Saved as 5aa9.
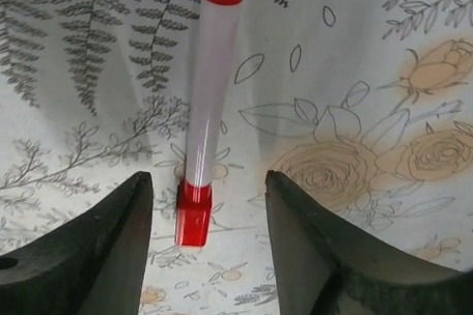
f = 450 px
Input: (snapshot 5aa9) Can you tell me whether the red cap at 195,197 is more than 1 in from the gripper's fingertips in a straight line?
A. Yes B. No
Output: B. No
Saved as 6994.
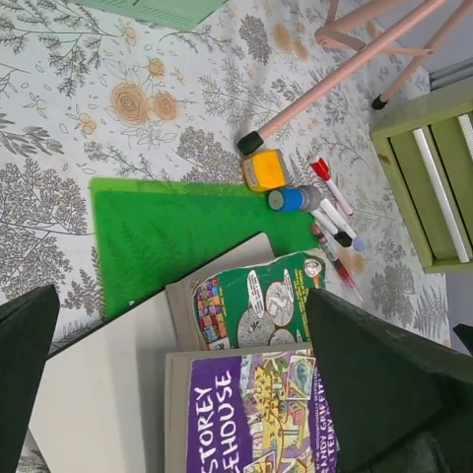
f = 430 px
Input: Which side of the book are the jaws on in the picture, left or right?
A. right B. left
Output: B. left
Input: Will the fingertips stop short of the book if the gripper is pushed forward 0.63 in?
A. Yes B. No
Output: A. Yes
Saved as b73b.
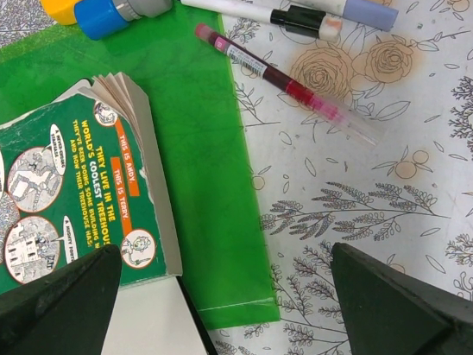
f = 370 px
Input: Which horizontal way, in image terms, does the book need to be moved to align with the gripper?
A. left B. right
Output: B. right
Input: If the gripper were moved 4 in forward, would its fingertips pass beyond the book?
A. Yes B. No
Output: A. Yes
